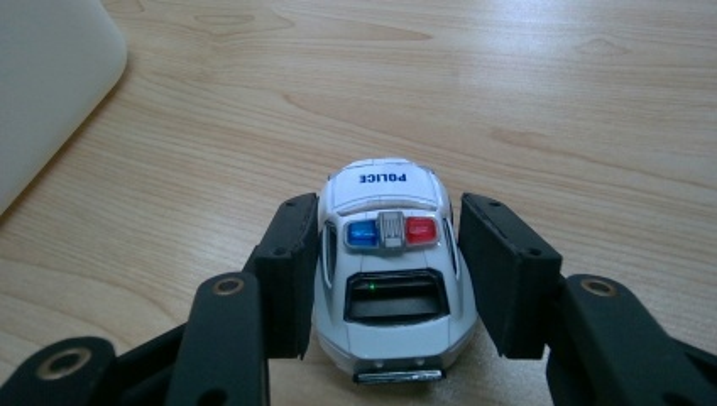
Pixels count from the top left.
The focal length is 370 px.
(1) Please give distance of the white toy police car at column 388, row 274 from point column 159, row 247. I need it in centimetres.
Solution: 9.4 centimetres
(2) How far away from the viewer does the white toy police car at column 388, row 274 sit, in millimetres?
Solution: 83 millimetres
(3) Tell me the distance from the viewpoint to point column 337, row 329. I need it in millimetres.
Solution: 80 millimetres
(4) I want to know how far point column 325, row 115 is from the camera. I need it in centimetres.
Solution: 15.7 centimetres
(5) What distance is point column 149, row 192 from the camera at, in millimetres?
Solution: 148 millimetres
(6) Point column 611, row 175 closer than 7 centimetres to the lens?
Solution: No
